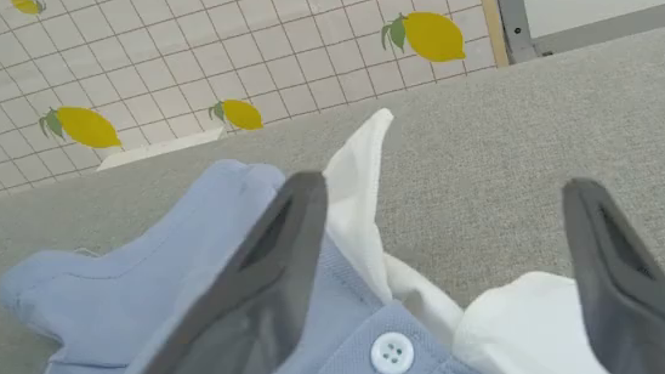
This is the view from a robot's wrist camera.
Q1. Identify the one closer to the camera: the spot at x=15, y=217 or the spot at x=607, y=66.
[A] the spot at x=15, y=217 [B] the spot at x=607, y=66
A1. B

Q2. What's the distance to the spot at x=107, y=191 from the camera position?
[A] 208 centimetres [B] 43 centimetres [C] 123 centimetres [D] 73 centimetres
A2. B

Q3. Which is farther from the spot the photo was taken from, the spot at x=24, y=81 or the spot at x=166, y=209?
[A] the spot at x=24, y=81 [B] the spot at x=166, y=209
A3. A

